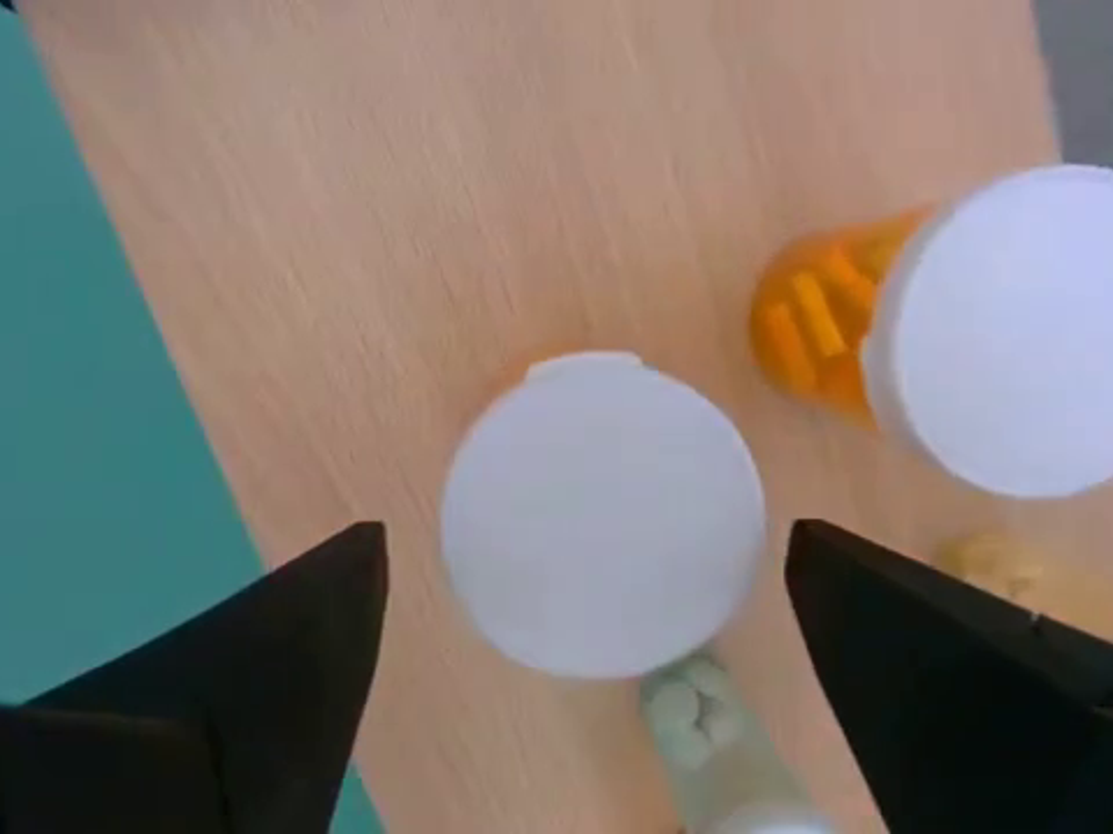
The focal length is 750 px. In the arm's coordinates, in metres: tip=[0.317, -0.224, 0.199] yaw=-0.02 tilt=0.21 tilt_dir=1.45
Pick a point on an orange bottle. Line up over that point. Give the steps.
Orange bottle: at (1042, 325)
Going straight down, the gripper lands at: (585, 547)
Offset right in the image ≈ 0.059 m
Offset up in the image ≈ 0.032 m
Image right, in the arm's axes = (cos(yaw), sin(yaw)) = (cos(-0.02), sin(-0.02)) = (1.000, -0.020)
Image up, in the arm's axes = (-sin(yaw), cos(yaw)) = (0.020, 1.000)
Move = offset right × image right + offset up × image up = 0.059 × (1.000, -0.020) + 0.032 × (0.020, 1.000) = (0.060, 0.031) m
New position = tip + move = (0.317, -0.224) + (0.060, 0.031) = (0.377, -0.193) m
Length of the move = √(0.060² + 0.031²) = 0.068 m
Lined up to begin with (within 0.02 m)? 0.068 ≥ 0.02, so no
